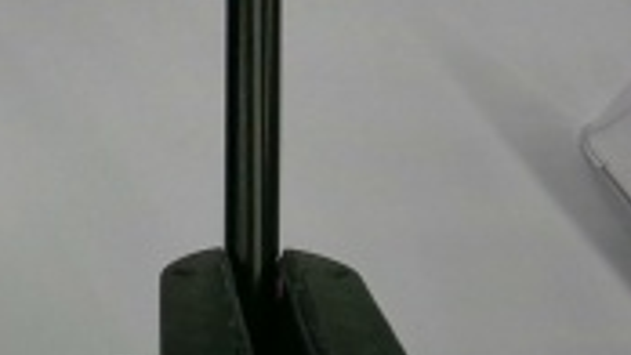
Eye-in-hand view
If you measured straight from the spot at pixel (621, 287) to the spot at pixel (186, 175) with a ruler, what would you get?
=> Estimated: 13.1 cm.
Is it the case that the spot at pixel (542, 193) lies farther from the camera than the spot at pixel (277, 266)? (yes/no)
=> yes
Estimate how far from the lens the spot at pixel (426, 204) is.
=> 24.5 cm or so.
How distant is the spot at pixel (520, 320) from the spot at pixel (542, 193)?
=> Approximately 4.0 cm.
